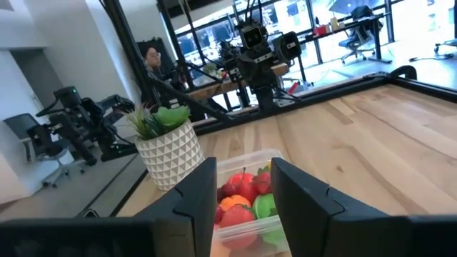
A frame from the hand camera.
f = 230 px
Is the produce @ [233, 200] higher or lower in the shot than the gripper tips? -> lower
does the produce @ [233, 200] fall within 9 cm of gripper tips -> no
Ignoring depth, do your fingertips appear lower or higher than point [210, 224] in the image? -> higher
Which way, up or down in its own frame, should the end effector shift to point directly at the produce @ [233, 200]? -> down
